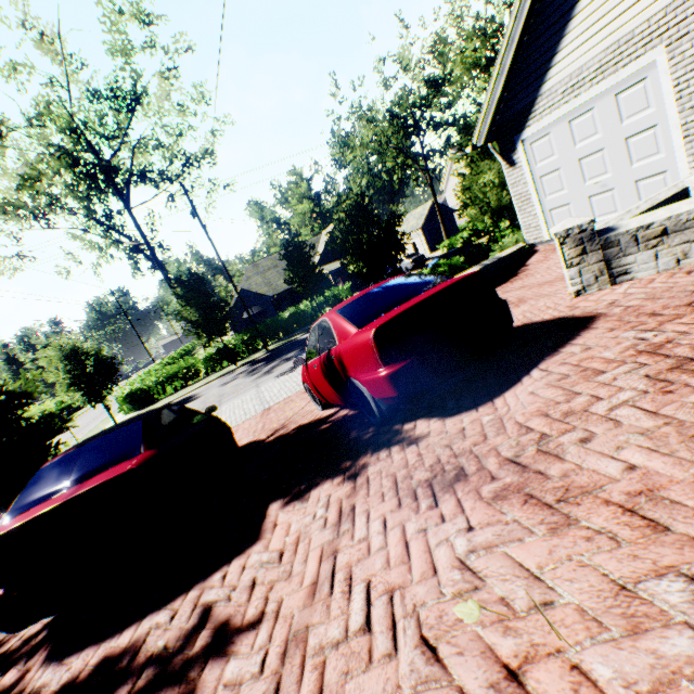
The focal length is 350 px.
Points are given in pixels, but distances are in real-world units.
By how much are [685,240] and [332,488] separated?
4.70 metres

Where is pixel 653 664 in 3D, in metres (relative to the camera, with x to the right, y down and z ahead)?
(1.04, 1.07, 1.17)

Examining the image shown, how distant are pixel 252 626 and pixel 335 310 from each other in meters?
3.31

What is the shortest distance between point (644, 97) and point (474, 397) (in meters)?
7.95

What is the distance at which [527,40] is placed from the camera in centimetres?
823

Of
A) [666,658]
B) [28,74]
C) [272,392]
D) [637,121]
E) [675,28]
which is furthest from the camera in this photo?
[28,74]

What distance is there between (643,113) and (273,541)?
33.2 ft

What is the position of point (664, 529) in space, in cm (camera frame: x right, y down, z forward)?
(141, 81, 154)

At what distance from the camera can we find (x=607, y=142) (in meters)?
7.83

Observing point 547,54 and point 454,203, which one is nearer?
point 547,54

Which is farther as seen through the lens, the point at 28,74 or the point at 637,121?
the point at 28,74

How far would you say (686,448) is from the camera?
186 centimetres

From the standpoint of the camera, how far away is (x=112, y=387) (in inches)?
831

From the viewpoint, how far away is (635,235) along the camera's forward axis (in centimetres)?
406

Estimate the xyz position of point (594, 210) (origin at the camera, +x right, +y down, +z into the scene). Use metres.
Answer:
(6.24, -3.43, 8.73)

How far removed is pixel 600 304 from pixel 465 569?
363 centimetres

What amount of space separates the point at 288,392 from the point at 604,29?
481 inches

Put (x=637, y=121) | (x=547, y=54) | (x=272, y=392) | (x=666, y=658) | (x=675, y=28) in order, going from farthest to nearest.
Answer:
(x=272, y=392) → (x=547, y=54) → (x=637, y=121) → (x=675, y=28) → (x=666, y=658)

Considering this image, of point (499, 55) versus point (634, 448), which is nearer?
point (634, 448)

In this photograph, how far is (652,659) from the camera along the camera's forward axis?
3.89ft

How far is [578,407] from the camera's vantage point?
99.9 inches

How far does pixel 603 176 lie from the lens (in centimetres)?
821

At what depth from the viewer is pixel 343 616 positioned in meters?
1.91
